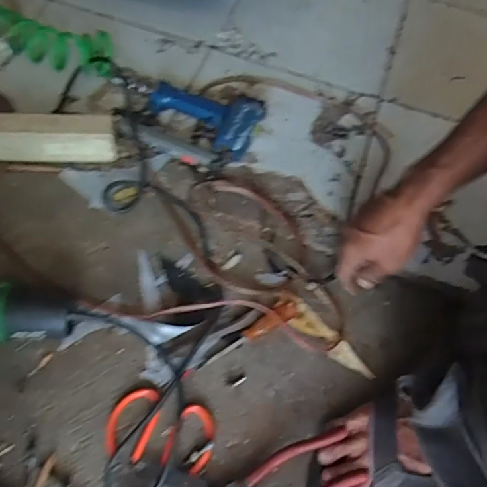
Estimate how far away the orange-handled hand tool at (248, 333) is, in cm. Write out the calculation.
Edge pixels: (188, 370), (295, 303)
True span across the line of sight ≈ 15.3 cm
Span in pixels = √((295 − 188)² + (370 − 303)²) = 126 px
Focal length ≈ 450 px
Distance from the camera = focal length × true span / span in pixels = 450 × 15.3 / 126 = 54.6 cm
